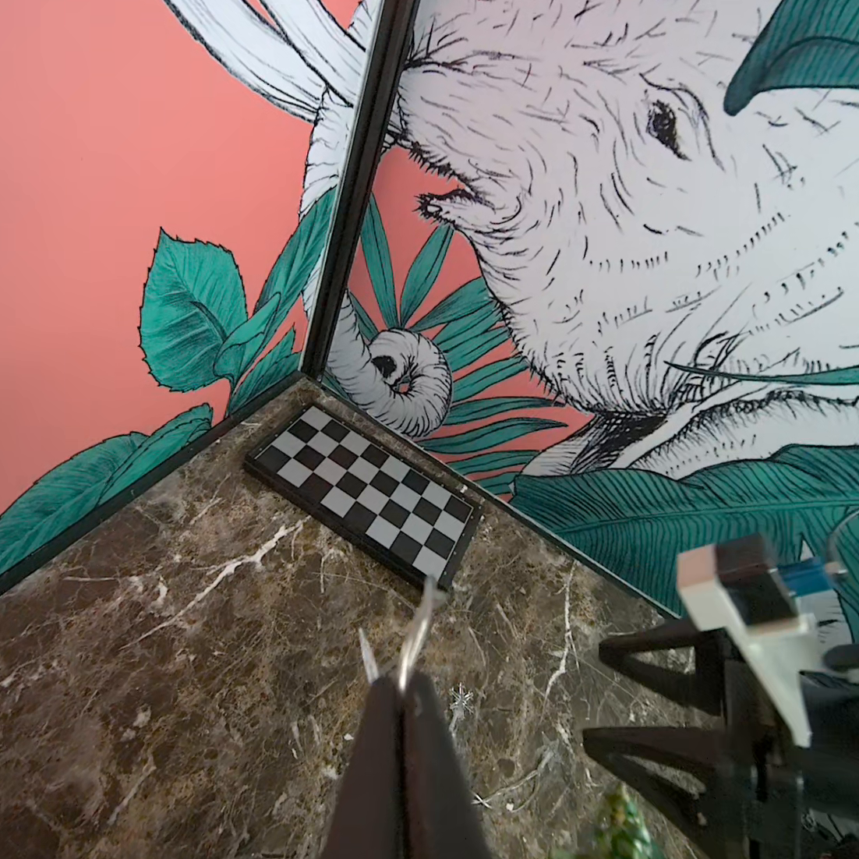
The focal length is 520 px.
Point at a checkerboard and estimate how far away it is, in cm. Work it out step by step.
Pixel: (391, 511)
Endpoints: (272, 437), (461, 554)
Span in pixels = √((461 − 272)² + (554 − 437)²) = 222 px
True span ≈ 27.2 cm
Distance from the camera = focal length × true span / span in pixels = 520 × 27.2 / 222 = 63.7 cm
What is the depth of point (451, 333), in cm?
74.6
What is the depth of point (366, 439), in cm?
72.5
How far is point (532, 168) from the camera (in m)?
0.604
